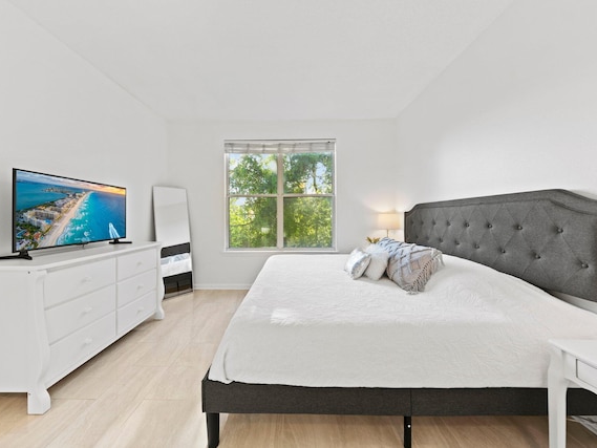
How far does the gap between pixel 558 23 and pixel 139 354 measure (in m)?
3.46

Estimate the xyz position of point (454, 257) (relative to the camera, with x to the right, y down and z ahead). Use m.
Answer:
(1.21, 0.26, 2.33)

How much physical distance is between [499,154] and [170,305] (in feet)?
11.7

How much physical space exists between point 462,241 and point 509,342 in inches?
47.1

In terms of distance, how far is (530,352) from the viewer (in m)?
1.32

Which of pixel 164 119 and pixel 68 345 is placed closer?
pixel 68 345

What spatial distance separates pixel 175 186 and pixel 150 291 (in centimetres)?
179

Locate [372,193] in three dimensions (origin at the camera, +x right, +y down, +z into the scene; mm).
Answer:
(1052, -436, 4213)

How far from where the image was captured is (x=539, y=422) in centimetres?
158

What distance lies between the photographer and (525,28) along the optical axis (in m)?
1.84

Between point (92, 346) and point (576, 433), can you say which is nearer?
point (576, 433)

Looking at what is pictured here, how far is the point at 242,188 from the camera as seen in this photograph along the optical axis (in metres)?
4.36

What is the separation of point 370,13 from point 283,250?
3.01 meters

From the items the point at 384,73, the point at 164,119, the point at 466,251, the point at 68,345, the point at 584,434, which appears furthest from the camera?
the point at 164,119

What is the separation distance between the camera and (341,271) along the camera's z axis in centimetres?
254

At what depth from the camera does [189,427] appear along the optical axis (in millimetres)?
1493

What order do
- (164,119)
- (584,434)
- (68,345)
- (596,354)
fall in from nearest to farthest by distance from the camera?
(596,354) → (584,434) → (68,345) → (164,119)

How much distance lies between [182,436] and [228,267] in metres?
2.86

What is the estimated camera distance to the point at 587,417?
158cm

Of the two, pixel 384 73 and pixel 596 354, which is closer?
pixel 596 354

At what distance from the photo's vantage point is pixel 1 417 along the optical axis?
5.04 ft

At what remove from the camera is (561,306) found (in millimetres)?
1465

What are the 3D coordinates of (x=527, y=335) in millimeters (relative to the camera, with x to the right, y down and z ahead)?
(1014, 494, 1345)
